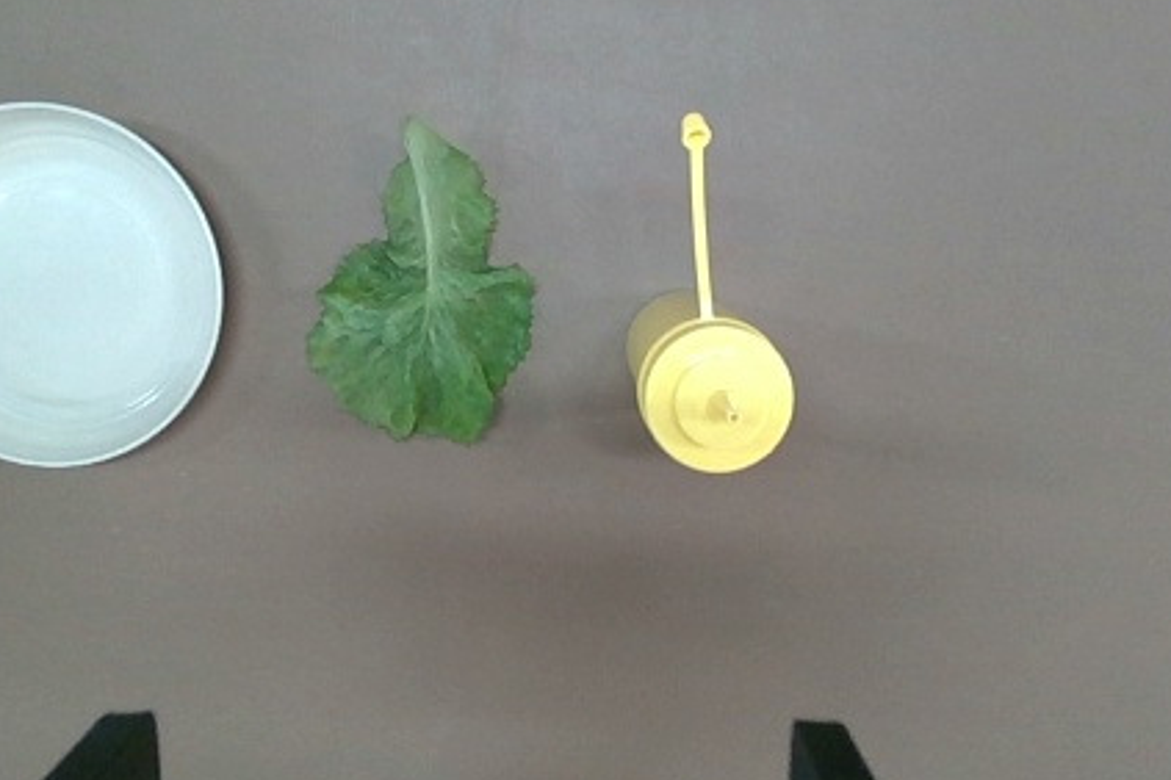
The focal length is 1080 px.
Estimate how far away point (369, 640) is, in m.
0.63
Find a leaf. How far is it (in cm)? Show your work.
Location: (422, 333)
Edges: (371, 422), (487, 198)
Size in pixels = sqrt((487 - 371)**2 + (422 - 198)**2) = 252 px
Actual size ~ 14.1 cm
Depth = focal length * actual size / size in pixels = 1080 * 14.1 / 252 = 60.4 cm
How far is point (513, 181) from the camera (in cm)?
58.9
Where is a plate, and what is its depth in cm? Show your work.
Location: (40, 255)
Edges: (41, 103), (41, 463)
Size in pixels = 463 - 103 = 360 px
Actual size ~ 19.8 cm
Depth = focal length * actual size / size in pixels = 1080 * 19.8 / 360 = 59.4 cm
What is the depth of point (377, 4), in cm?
57.7
